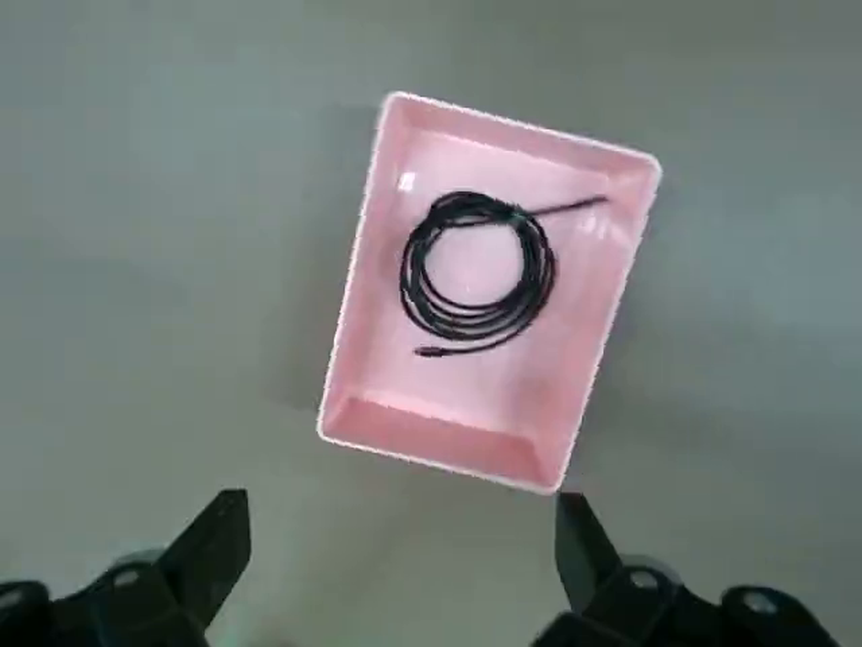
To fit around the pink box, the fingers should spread twenty-five centimetres.
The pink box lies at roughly sixty centimetres from the camera.
